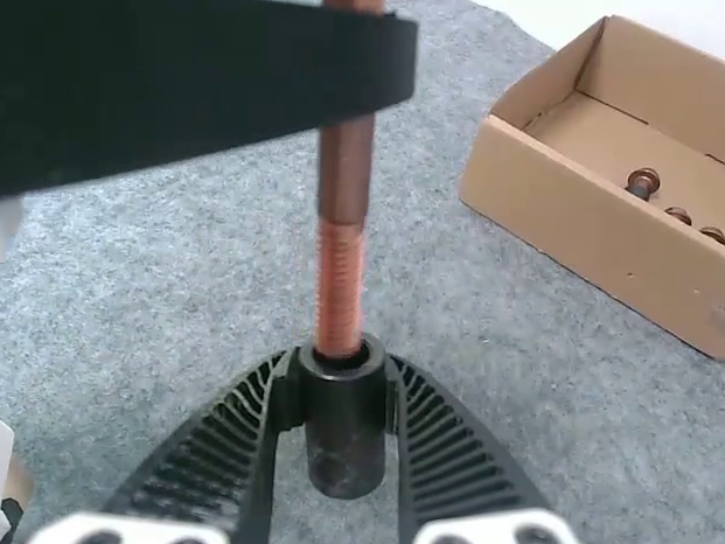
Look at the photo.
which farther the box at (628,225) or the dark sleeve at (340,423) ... the box
